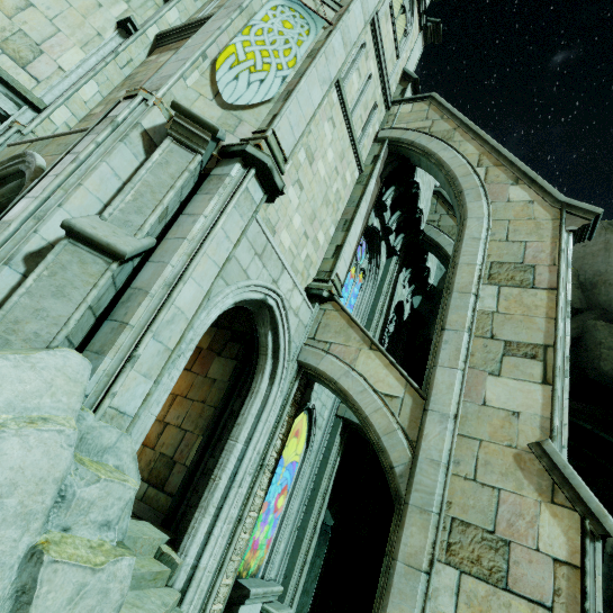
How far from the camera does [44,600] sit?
292cm

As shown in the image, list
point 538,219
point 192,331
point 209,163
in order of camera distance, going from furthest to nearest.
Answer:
point 538,219, point 209,163, point 192,331

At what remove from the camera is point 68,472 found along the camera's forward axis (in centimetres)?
349

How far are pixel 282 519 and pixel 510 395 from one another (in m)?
6.97

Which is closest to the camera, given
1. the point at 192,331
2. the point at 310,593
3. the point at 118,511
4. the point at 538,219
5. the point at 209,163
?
the point at 118,511

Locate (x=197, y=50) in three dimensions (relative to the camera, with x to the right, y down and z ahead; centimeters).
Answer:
(-201, -472, 656)

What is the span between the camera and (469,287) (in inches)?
314

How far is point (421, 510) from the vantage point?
5990 mm

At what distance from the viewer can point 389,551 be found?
595 centimetres

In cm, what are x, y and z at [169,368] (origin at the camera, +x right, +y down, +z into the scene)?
(-197, 89, 517)

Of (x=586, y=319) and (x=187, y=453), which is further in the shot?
(x=586, y=319)

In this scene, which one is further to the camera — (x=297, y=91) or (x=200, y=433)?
(x=200, y=433)

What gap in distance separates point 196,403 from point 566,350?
8.57 meters

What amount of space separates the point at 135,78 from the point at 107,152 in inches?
218

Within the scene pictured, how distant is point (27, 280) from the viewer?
13.4 ft

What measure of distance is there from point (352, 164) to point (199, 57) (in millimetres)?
5697

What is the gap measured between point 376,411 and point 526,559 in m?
3.09

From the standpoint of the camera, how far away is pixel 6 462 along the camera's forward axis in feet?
9.63

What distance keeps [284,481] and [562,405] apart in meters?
7.87

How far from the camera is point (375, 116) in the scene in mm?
12281

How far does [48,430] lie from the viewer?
10.7ft

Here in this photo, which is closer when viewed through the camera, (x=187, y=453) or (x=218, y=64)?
(x=218, y=64)

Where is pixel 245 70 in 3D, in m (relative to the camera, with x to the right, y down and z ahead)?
(-1.19, -4.63, 6.99)
